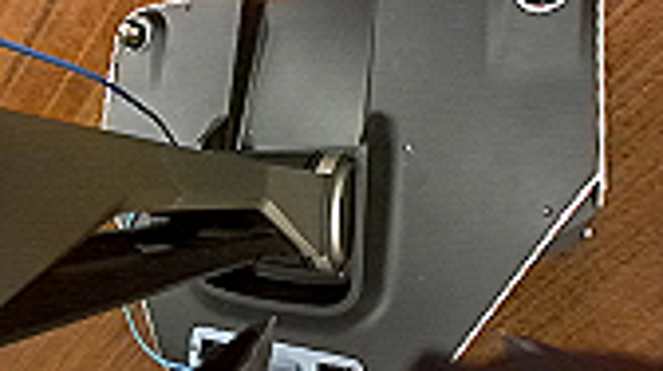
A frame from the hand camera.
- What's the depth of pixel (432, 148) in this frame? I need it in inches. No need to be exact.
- 15 in
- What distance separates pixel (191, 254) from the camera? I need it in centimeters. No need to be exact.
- 23 cm
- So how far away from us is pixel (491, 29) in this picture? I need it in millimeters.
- 375 mm
